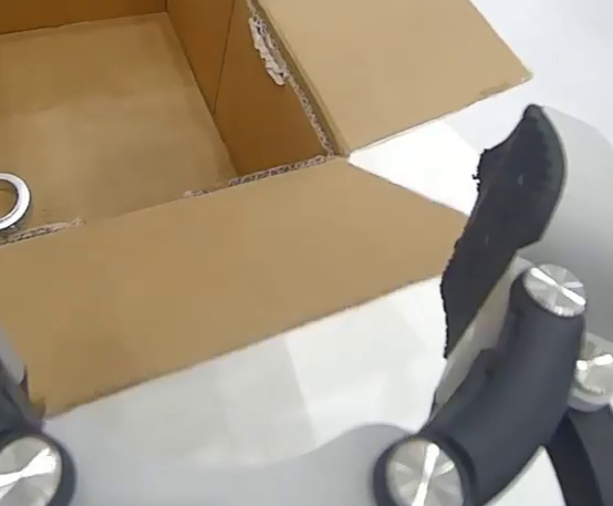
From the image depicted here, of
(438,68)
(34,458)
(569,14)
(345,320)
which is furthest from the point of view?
(569,14)

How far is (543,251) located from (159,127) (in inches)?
16.32

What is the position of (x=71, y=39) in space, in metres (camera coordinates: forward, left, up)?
(0.461, 0.230, 0.199)

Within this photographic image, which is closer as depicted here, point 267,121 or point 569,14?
point 267,121

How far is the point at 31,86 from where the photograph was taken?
1.419ft

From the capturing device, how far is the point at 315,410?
0.399m

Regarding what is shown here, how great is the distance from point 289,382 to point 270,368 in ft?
0.053

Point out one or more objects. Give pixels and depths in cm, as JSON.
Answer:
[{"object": "box", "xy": [87, 100], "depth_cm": 44.1}]

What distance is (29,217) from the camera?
0.391 m

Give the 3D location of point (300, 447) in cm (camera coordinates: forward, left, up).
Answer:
(38.7, 0.8, -12.5)

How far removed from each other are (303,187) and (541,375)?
191 millimetres

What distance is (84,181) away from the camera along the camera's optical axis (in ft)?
1.352

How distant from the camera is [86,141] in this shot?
1.399 feet

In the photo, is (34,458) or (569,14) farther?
(569,14)

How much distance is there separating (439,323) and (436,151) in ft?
0.543

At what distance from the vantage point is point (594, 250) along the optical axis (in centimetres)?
8.3

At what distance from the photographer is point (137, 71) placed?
466 mm

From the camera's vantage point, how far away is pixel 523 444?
0.073 m
